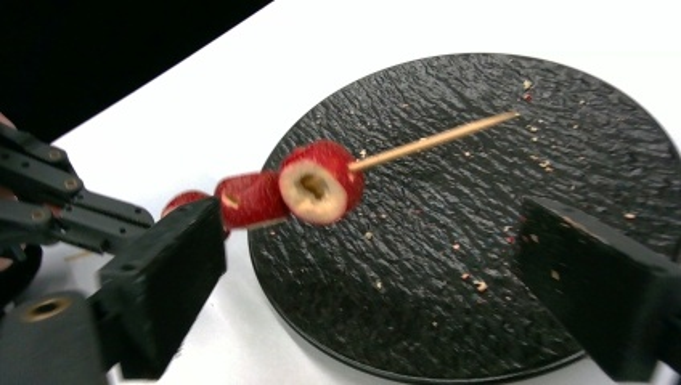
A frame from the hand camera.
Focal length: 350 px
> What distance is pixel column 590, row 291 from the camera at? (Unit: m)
0.072 meters
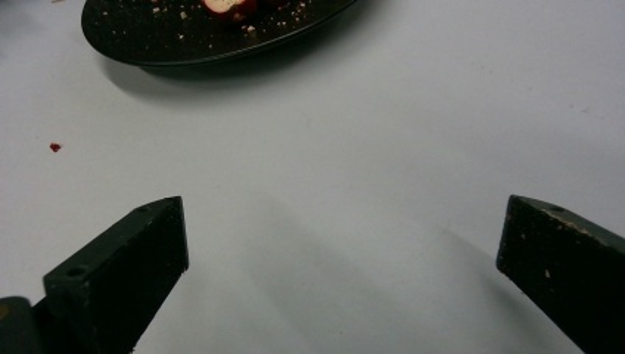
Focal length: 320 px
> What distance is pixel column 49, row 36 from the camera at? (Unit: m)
0.252 meters
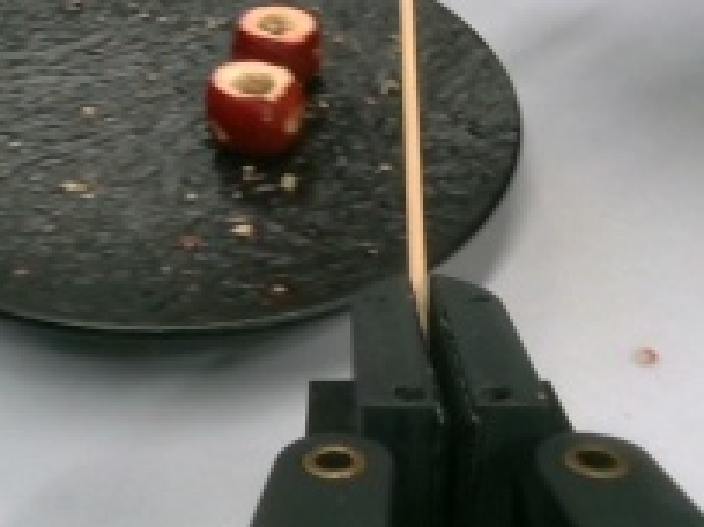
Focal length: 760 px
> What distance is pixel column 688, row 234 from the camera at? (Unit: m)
0.244 meters
